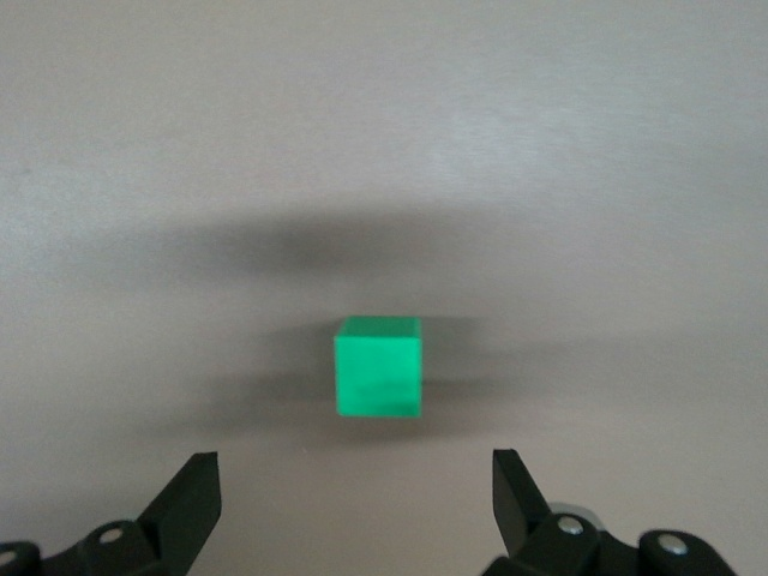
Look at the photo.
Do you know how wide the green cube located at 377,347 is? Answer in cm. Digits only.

3.5

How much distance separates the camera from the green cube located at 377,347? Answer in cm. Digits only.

19.4

